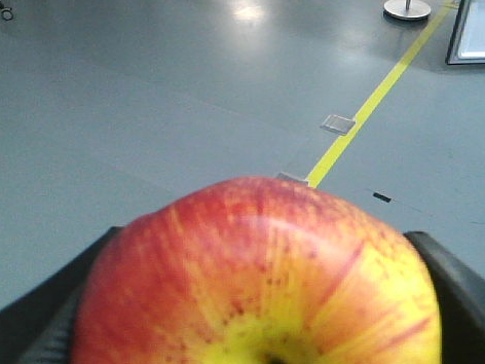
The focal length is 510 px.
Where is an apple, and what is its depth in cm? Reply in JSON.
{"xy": [259, 289], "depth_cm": 8.3}
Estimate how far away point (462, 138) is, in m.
2.049
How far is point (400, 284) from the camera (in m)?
0.088
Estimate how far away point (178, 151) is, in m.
1.964
